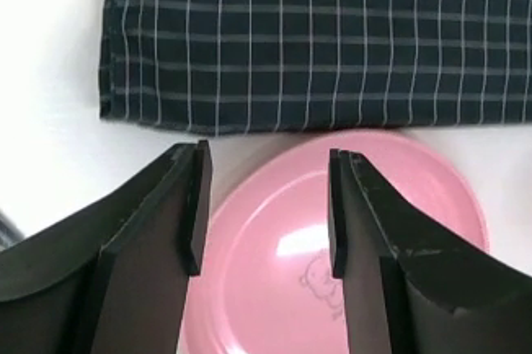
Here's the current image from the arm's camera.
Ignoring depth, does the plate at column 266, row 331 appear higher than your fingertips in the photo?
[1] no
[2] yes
[1]
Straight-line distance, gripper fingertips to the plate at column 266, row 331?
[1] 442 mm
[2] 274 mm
[2]
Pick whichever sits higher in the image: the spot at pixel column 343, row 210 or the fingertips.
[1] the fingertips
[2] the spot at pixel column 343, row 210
[1]
